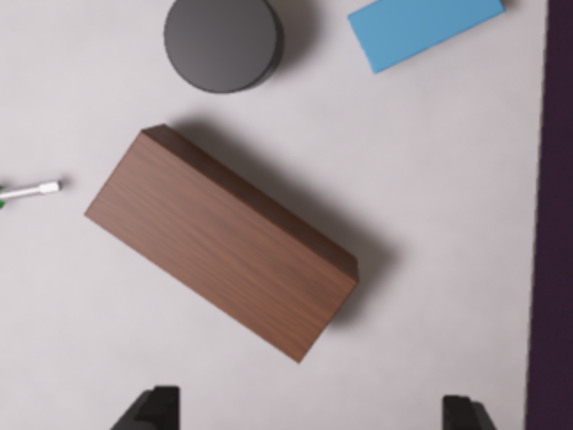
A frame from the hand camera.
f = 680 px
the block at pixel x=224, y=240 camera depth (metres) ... 0.346
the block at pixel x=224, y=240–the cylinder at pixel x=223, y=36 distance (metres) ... 0.102
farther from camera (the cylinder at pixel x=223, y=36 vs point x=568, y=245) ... point x=568, y=245
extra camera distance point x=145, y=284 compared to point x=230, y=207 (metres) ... 0.061
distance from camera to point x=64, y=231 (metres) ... 0.401
